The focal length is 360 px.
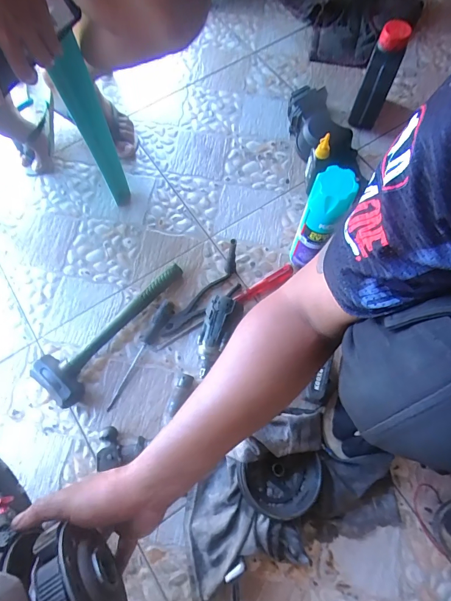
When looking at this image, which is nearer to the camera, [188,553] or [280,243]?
[188,553]

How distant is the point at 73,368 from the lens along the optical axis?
65.6cm

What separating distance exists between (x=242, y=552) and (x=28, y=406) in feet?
1.464

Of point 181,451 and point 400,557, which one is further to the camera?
point 400,557

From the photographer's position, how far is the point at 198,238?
0.772 meters

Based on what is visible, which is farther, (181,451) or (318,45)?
(318,45)

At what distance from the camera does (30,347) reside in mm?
693

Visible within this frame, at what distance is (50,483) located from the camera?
0.613 m

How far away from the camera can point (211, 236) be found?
77.4 centimetres

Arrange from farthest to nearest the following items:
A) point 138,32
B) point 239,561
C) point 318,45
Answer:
point 318,45, point 239,561, point 138,32

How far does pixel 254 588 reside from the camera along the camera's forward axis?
1.834 ft

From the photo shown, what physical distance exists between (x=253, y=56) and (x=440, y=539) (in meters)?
1.124

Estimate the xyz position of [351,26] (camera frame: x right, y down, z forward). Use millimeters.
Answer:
(324, -703, 933)

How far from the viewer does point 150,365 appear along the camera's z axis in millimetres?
682

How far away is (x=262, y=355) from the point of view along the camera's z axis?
0.345 meters

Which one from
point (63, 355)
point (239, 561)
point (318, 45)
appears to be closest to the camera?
point (239, 561)

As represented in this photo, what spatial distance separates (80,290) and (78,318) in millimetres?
59

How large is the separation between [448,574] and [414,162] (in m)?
0.658

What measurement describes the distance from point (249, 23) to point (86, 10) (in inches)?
29.42

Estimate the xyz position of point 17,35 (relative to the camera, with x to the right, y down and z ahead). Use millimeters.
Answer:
(-223, -284, 384)

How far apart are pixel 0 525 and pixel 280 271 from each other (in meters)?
0.586

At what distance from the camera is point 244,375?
348 millimetres

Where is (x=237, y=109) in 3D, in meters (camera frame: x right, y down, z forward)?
(0.029, -0.483, 0.916)
